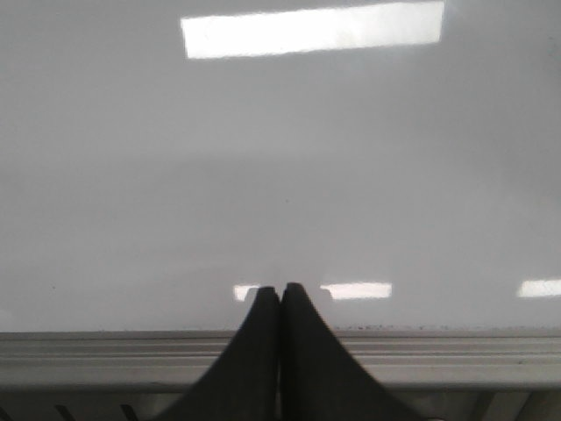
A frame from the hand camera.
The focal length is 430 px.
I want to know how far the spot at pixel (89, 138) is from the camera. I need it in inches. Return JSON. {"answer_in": 6.9}
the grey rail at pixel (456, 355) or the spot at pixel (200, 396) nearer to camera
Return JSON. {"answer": "spot at pixel (200, 396)"}
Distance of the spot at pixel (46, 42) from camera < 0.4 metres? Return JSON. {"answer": true}
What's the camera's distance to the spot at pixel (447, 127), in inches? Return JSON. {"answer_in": 6.9}
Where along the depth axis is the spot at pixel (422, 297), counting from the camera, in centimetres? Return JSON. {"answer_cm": 16.4}
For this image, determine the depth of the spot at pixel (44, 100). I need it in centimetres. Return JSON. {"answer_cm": 17.7}
